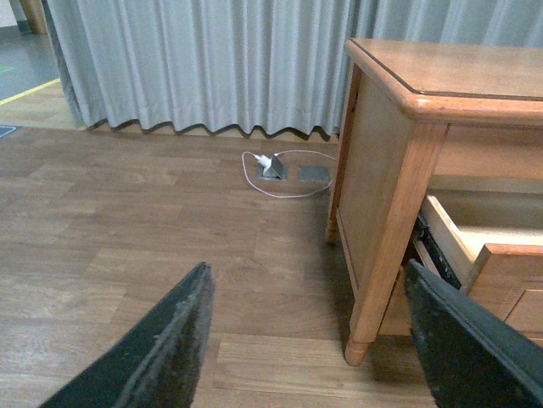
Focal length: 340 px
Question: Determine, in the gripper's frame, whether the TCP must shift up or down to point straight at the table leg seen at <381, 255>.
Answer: Down

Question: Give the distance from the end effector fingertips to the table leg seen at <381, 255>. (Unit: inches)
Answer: About 15.8 in

